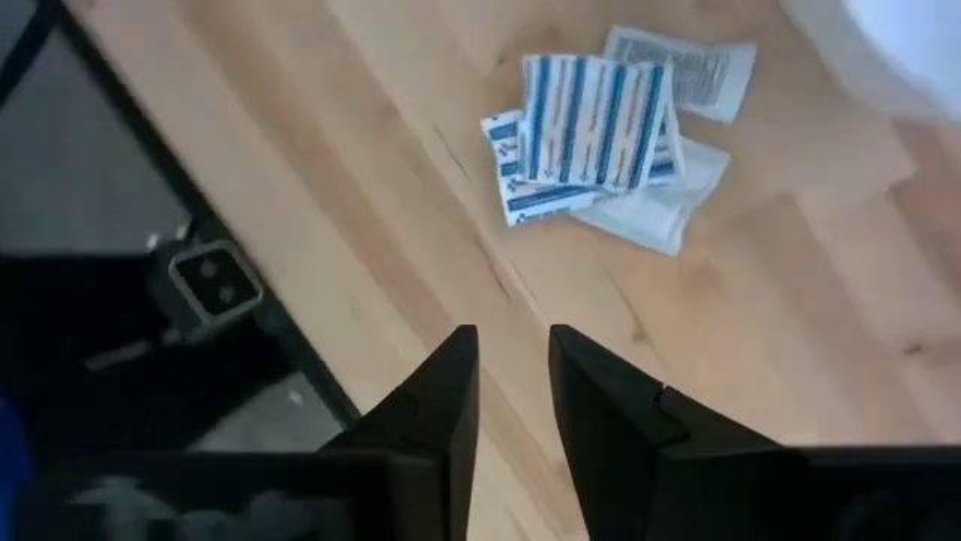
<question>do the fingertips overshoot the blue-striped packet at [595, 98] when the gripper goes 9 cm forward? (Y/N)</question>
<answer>N</answer>
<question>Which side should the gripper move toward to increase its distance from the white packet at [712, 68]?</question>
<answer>left</answer>
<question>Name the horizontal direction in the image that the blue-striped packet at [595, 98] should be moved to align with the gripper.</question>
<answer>left</answer>
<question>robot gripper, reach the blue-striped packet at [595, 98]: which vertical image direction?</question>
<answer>up</answer>
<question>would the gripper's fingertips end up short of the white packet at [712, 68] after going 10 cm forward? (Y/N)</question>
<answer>Y</answer>
